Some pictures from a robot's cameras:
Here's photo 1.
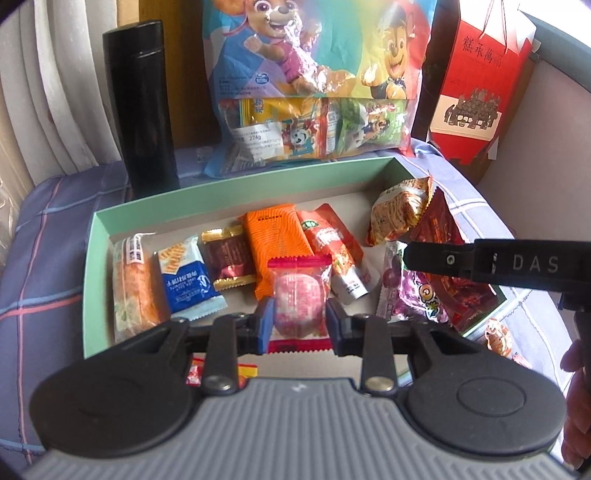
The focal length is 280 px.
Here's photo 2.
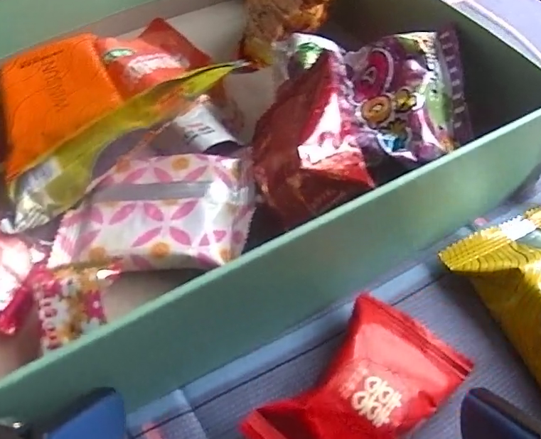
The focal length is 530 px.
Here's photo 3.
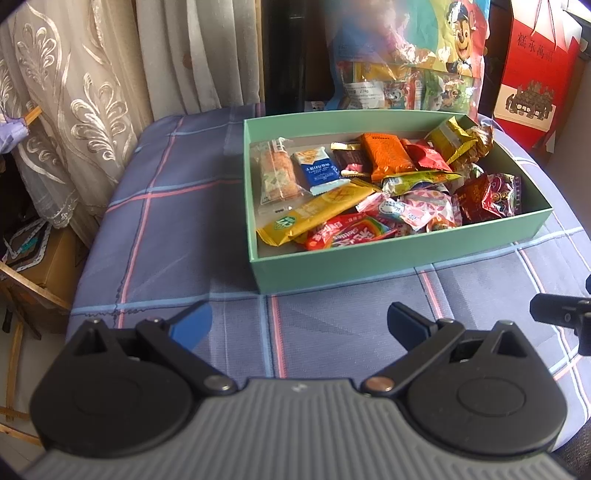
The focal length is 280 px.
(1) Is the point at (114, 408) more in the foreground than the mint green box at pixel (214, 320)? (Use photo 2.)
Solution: Yes
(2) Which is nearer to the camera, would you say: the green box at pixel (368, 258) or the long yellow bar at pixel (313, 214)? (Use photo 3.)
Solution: The green box is nearer the lens.
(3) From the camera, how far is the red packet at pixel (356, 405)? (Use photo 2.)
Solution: Depth: 152 mm.
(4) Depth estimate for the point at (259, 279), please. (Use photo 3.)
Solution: I'd estimate 226 mm.
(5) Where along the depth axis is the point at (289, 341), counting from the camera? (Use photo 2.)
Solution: About 186 mm.
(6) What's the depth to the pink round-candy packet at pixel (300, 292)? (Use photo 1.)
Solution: About 150 mm from the camera.
